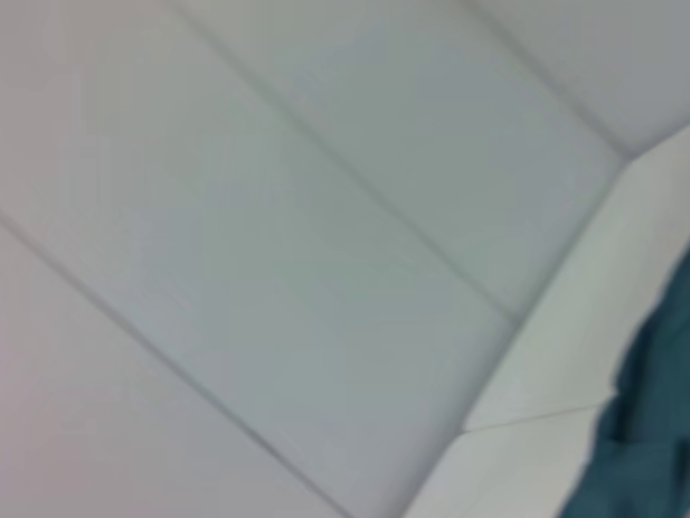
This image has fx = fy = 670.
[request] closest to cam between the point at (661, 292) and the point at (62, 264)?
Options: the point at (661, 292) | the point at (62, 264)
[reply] the point at (661, 292)
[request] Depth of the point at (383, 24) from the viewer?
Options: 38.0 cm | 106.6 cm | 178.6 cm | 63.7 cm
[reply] 106.6 cm
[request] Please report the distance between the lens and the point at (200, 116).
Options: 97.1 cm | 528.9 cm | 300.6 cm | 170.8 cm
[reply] 97.1 cm
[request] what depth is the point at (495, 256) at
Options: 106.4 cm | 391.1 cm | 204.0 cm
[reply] 106.4 cm
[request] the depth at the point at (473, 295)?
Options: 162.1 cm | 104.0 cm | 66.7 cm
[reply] 104.0 cm
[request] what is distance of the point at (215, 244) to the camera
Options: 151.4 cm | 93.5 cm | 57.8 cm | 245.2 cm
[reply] 93.5 cm
